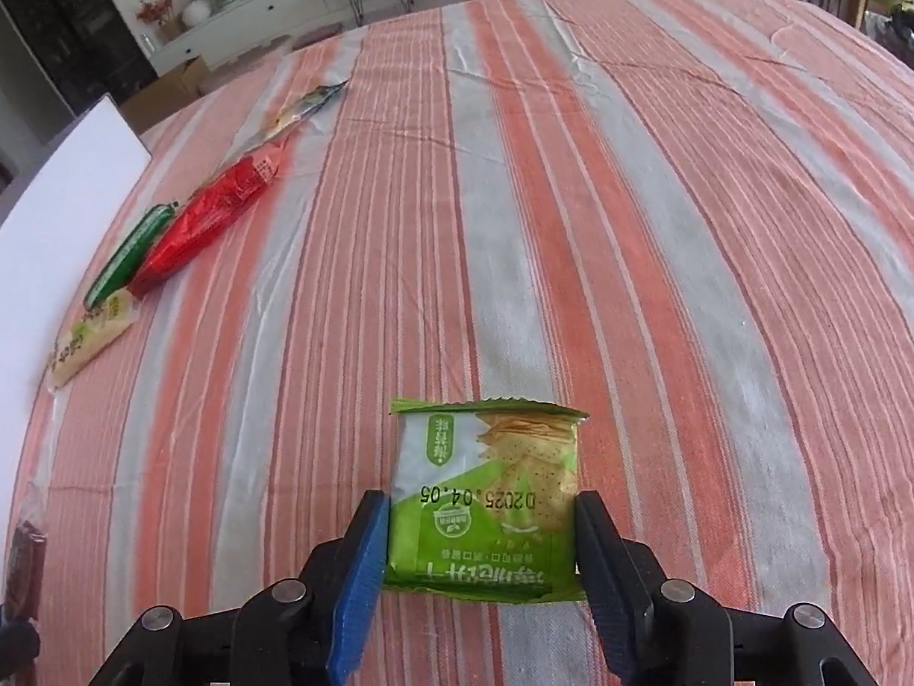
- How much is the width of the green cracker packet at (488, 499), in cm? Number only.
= 4.5
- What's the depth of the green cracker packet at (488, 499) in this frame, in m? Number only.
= 0.106
